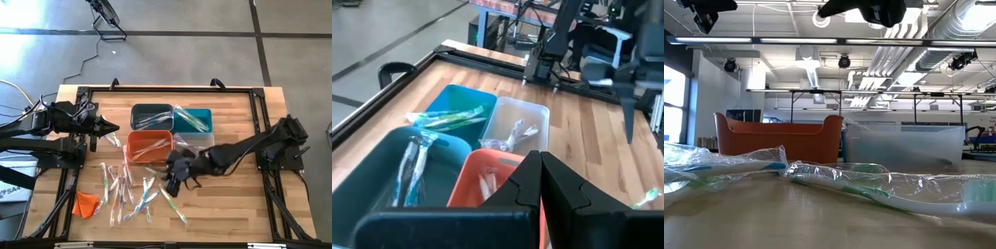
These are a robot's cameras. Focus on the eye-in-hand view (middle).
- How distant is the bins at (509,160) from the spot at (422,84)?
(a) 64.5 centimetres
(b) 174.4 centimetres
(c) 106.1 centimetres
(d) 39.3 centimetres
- (d) 39.3 centimetres
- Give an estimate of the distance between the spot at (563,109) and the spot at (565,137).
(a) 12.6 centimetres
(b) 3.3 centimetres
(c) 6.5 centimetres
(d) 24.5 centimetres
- (a) 12.6 centimetres
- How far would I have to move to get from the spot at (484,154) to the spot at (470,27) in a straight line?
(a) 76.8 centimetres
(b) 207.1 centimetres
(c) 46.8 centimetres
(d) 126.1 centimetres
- (b) 207.1 centimetres
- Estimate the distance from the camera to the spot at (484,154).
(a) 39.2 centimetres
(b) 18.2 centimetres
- (a) 39.2 centimetres
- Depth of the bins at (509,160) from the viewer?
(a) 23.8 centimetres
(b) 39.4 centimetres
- (b) 39.4 centimetres
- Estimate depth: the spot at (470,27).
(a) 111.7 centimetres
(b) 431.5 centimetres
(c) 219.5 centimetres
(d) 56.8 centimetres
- (c) 219.5 centimetres
